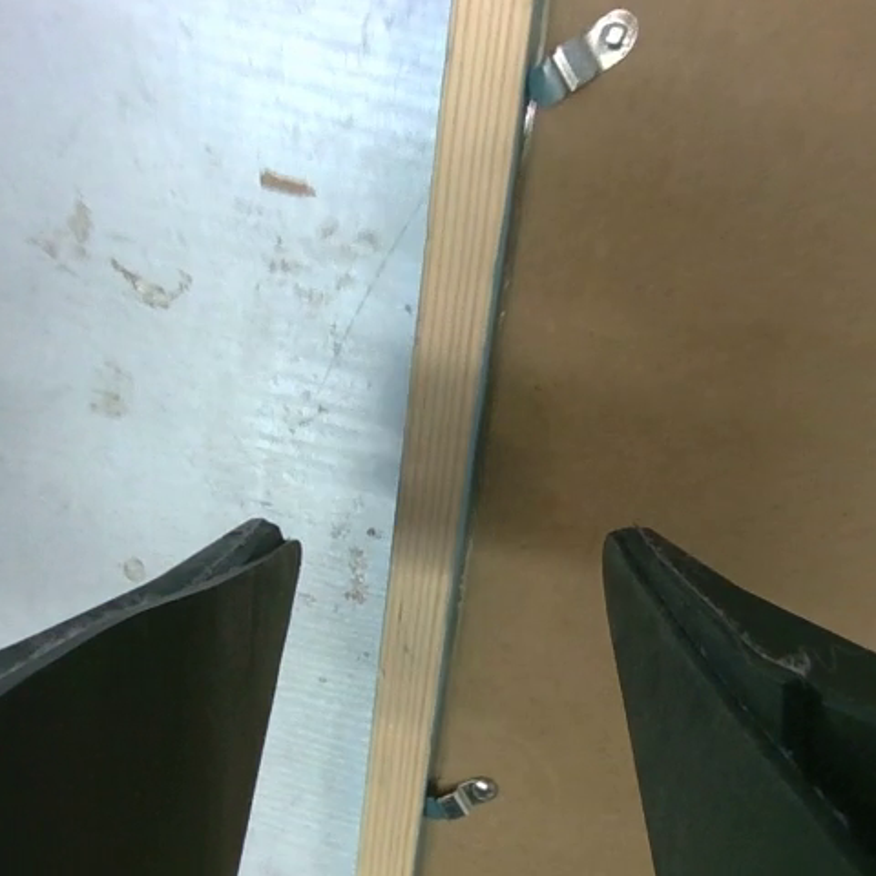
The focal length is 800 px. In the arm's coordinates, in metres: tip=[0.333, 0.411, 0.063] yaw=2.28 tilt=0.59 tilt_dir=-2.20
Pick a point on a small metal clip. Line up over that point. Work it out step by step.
Small metal clip: at (448, 807)
Going straight down, the gripper lands at: (466, 481)
Gap right in the image ≈ -0.005 m
Gap up in the image ≈ -0.097 m
Image right, in the arm's axes = (cos(yaw), sin(yaw)) = (cos(2.28), sin(2.28)) = (-0.651, 0.759)
Image up, in the arm's axes = (-sin(yaw), cos(yaw)) = (-0.759, -0.651)
Move = gap right * image right + gap up * image up = -0.005 * (-0.651, 0.759) + (-0.097) * (-0.759, -0.651) = (0.077, 0.059) m
Target = tip + move = (0.333, 0.411) + (0.077, 0.059) = (0.410, 0.470) m
Distance to move = sqrt(0.077^2 + 0.059^2) = 0.097 m
Already lined up (within 0.02 m)? 0.097 >= 0.02, so no
